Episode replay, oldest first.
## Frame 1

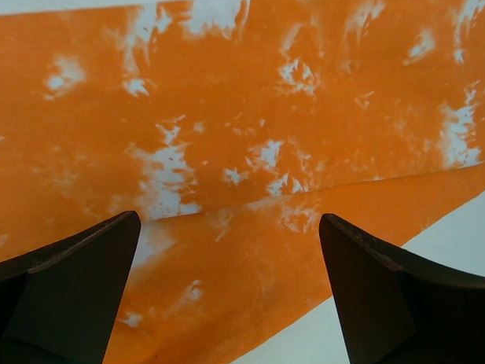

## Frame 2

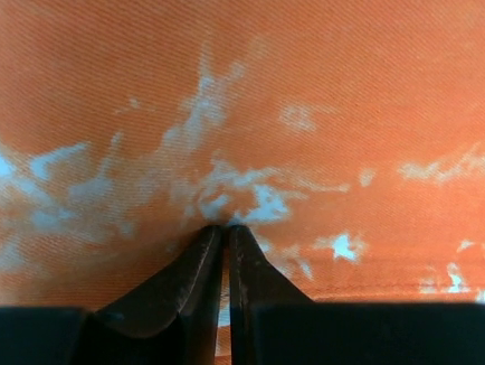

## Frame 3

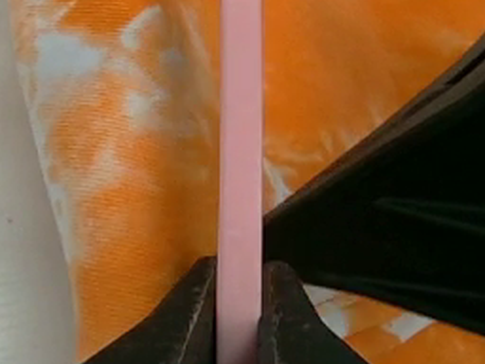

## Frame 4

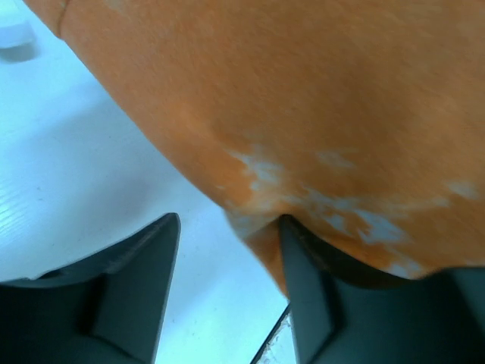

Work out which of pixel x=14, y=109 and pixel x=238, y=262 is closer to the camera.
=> pixel x=14, y=109
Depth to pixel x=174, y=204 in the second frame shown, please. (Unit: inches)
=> about 5.1 inches
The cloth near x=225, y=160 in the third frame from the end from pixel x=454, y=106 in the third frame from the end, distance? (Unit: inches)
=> about 3.0 inches
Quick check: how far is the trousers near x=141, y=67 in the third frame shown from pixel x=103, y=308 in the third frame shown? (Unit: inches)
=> about 2.1 inches
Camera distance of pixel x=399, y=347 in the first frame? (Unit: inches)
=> about 3.0 inches
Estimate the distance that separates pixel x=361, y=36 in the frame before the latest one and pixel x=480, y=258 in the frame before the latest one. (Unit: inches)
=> about 5.4 inches
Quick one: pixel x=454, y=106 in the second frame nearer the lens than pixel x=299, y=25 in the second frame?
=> no
